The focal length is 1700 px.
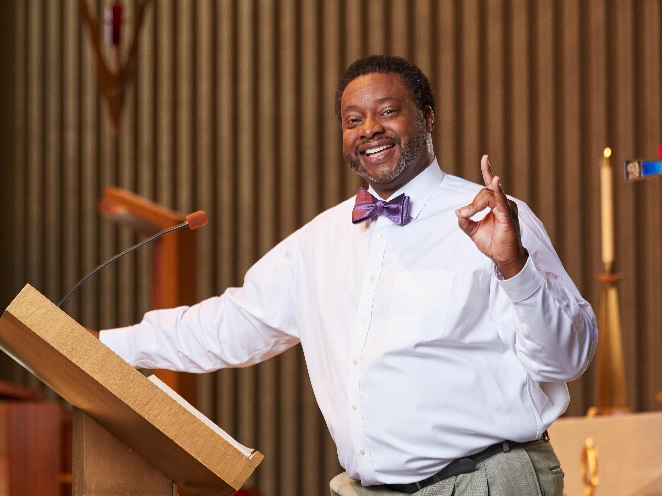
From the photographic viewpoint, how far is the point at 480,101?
10.7m

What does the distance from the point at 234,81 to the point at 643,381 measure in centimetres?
353

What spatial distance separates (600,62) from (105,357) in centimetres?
797

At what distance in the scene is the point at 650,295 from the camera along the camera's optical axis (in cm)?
995

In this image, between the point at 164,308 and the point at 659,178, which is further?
the point at 659,178

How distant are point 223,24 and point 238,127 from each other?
74 cm

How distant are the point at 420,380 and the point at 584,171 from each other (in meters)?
7.05

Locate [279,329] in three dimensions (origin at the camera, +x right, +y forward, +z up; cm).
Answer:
(-13, 420, -20)

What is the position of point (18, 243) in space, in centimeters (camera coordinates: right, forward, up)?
(-222, 1206, 3)

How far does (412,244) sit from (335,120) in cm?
741

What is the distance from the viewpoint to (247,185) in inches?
445

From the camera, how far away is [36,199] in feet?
39.4

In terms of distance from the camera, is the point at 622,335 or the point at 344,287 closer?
the point at 344,287

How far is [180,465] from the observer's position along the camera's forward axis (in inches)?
114

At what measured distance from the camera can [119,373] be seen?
2751 millimetres

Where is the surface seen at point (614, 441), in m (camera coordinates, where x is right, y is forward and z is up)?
(0.96, 5.76, -0.66)

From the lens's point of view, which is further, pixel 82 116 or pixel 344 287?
pixel 82 116

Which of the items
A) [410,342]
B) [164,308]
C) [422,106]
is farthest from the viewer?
[164,308]

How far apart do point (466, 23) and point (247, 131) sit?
5.47ft

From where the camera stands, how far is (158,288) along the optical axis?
20.1 feet

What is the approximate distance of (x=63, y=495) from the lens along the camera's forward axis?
8028 mm

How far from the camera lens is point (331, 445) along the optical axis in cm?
1071

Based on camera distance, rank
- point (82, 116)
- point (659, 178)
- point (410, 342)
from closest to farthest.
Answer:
1. point (410, 342)
2. point (659, 178)
3. point (82, 116)
